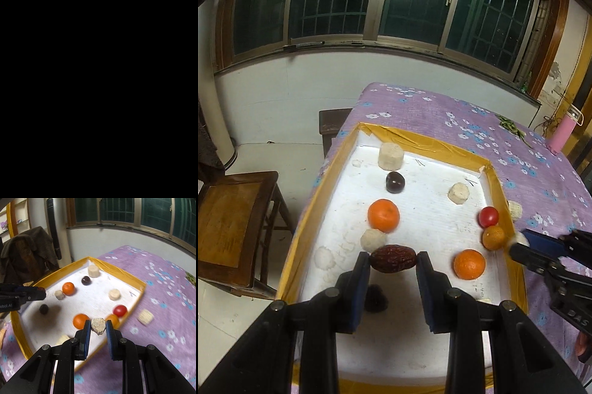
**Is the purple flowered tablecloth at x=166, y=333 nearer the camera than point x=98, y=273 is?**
Yes

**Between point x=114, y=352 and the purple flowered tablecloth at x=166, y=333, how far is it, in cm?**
18.0

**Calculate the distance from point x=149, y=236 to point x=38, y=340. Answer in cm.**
132.7

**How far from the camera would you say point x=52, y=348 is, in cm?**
6.9

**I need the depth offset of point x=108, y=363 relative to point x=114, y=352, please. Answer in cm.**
6.9

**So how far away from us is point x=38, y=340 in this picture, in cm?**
15.7

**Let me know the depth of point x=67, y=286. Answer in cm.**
22.8

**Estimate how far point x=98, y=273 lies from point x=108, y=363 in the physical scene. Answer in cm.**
24.8

